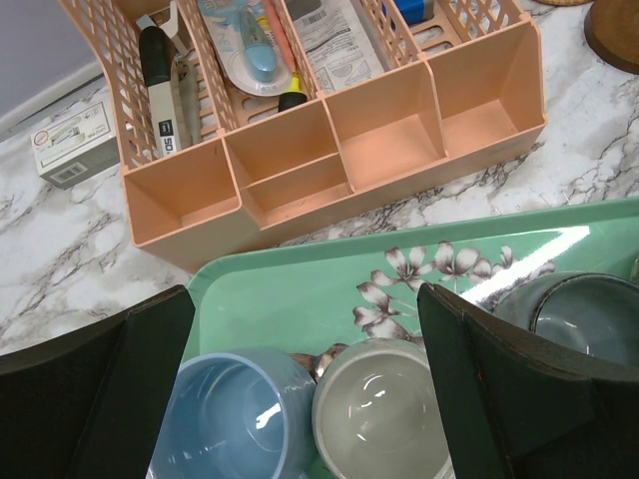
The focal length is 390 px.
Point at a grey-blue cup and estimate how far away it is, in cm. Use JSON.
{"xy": [236, 423], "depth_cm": 30.6}
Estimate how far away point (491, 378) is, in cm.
8.7
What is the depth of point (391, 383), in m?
0.290
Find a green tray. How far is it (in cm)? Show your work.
Location: (296, 298)
Endpoints: (404, 231), (420, 340)
Span in the image = sqrt((420 - 404)**2 + (340 - 231)**2) = 110 px
True span ~ 8.9 cm
Depth = focal length * true span / span in the image = 390 * 8.9 / 110 = 31.6 cm
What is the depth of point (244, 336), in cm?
32.9
